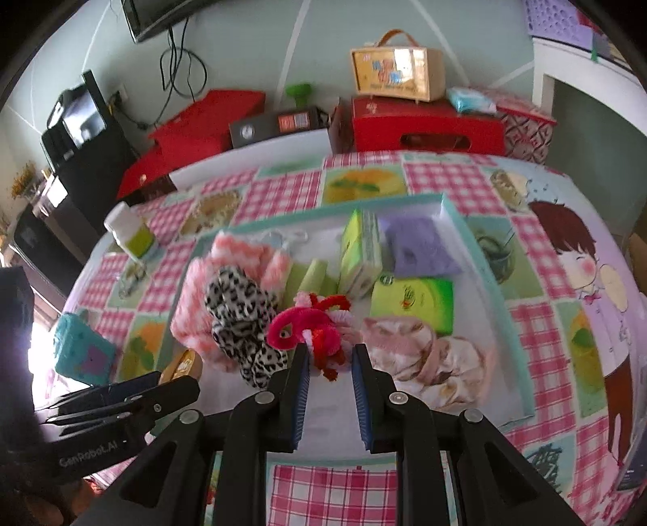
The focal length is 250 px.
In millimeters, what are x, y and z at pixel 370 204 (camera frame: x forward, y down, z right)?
(247, -84, 45)

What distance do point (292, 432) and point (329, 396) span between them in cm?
10.9

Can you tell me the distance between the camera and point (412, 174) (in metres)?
0.308

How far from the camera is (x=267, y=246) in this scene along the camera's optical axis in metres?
0.204

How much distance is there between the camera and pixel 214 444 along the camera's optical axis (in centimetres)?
6.1

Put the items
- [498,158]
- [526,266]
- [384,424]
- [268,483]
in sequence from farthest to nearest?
[498,158] → [526,266] → [268,483] → [384,424]

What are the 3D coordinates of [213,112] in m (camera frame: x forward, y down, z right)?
(0.456, -0.427, -0.283)

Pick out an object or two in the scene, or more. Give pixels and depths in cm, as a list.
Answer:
- fuzzy red toy (319, 324): 12.2 cm

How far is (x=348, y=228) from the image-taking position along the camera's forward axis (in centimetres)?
21.0

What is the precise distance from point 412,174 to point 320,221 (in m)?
0.161

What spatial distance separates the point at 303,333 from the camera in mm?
120

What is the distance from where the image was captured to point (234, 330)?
0.164m

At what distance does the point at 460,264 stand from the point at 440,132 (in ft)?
1.134

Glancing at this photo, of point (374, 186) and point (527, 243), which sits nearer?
point (527, 243)

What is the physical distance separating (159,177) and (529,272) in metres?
0.765

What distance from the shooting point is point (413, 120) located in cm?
38.1

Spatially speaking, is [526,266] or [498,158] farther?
[498,158]

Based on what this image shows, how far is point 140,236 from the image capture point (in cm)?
30.3
